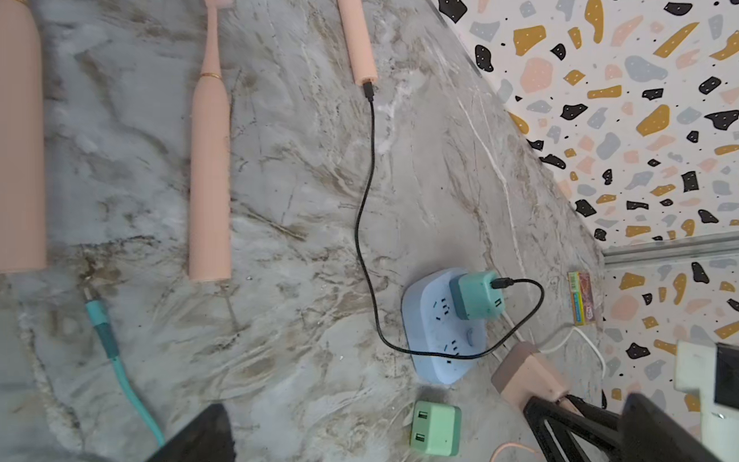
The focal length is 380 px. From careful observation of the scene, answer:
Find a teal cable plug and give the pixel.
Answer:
(103, 321)

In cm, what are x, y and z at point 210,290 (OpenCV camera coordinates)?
(-10.6, 3.7, 28.4)

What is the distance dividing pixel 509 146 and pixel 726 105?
32.6 centimetres

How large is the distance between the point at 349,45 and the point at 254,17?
0.309 feet

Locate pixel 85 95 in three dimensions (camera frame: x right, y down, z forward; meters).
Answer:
(-0.169, -0.078, 0.252)

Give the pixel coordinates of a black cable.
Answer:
(362,213)

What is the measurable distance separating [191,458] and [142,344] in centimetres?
19.8

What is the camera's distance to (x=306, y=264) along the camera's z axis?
33.2 cm

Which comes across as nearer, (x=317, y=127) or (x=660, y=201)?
(x=317, y=127)

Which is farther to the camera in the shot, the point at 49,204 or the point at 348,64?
the point at 348,64

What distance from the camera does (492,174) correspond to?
54.6cm

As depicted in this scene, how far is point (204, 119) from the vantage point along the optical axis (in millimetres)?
277

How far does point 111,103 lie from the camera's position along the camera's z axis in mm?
261

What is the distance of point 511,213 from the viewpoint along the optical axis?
56.7cm

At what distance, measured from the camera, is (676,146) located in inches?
22.89

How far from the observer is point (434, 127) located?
47.0 centimetres

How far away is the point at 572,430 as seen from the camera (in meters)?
0.252

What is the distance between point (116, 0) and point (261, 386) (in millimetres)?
265

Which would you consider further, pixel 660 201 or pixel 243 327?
pixel 660 201
